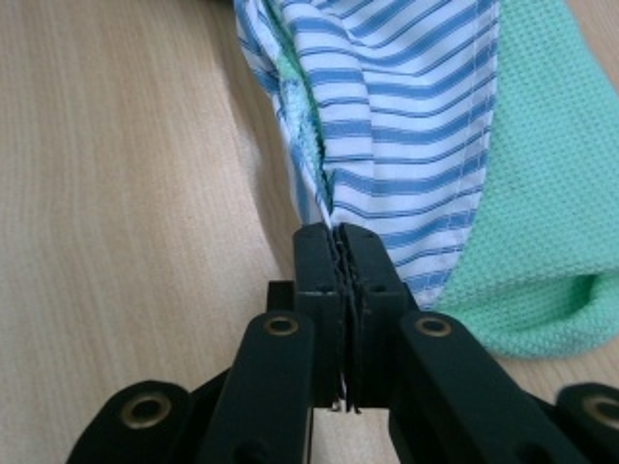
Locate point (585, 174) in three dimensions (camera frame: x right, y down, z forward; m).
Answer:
(0.099, -0.021, 0.154)

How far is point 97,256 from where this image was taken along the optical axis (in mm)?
120

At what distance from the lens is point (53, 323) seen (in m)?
0.112

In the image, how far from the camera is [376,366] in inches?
3.03

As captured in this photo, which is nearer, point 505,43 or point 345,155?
point 345,155

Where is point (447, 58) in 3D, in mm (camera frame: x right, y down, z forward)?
(47, -59, 144)

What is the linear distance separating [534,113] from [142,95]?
0.140 m

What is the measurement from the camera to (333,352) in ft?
0.251

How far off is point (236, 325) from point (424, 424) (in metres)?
0.070

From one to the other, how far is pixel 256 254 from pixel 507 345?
0.277 ft

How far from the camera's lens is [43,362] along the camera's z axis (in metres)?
0.109

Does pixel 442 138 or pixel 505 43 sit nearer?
pixel 442 138

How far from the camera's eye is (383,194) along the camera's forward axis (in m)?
0.123

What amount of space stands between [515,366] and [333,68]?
0.354ft

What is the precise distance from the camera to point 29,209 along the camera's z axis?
12.0cm

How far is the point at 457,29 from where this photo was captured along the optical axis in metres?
0.145

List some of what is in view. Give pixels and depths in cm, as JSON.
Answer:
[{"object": "striped cloth", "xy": [401, 116], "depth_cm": 13.5}, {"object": "green cloth", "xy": [565, 211], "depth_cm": 14.8}]

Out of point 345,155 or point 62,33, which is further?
point 62,33
